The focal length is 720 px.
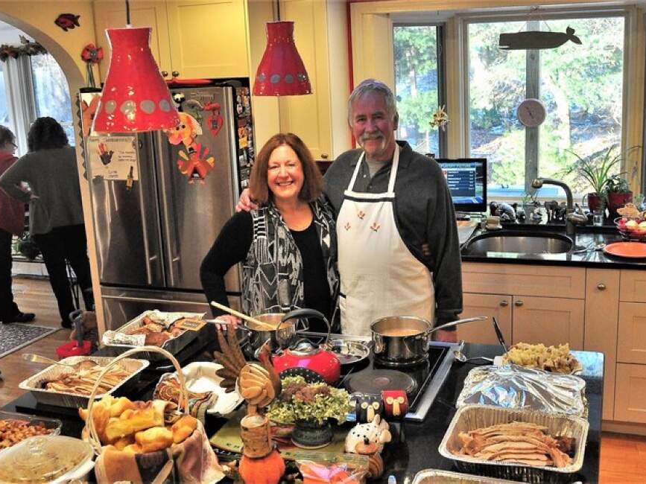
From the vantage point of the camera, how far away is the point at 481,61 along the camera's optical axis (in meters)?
4.62

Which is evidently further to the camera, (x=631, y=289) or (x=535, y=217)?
(x=535, y=217)

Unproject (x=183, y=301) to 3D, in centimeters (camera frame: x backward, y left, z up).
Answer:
(-413, 79, -34)

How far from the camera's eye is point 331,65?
4.02 meters

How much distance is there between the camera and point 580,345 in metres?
3.49

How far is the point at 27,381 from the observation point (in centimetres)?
197

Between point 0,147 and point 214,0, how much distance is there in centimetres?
269

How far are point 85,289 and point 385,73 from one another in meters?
2.88

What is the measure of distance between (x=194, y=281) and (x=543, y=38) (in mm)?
2319

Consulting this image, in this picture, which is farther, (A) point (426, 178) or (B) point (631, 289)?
(B) point (631, 289)

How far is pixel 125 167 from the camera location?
13.3 ft

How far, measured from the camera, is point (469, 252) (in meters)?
3.81

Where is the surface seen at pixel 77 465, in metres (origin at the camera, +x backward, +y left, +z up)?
(-1.49, 0.50, -0.46)

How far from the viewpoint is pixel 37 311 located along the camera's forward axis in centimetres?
611

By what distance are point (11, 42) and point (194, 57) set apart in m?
3.70

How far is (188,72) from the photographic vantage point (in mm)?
4016

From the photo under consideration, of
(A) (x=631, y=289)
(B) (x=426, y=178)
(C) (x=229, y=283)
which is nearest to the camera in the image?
(B) (x=426, y=178)

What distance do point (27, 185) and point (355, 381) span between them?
451cm

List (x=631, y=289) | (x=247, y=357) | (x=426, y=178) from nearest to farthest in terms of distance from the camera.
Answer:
1. (x=247, y=357)
2. (x=426, y=178)
3. (x=631, y=289)

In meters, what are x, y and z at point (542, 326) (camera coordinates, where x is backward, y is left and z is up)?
(-3.56, -1.09, -0.42)

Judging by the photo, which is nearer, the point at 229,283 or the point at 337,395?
the point at 337,395

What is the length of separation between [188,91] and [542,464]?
2.93 m

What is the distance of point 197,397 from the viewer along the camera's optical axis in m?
1.81
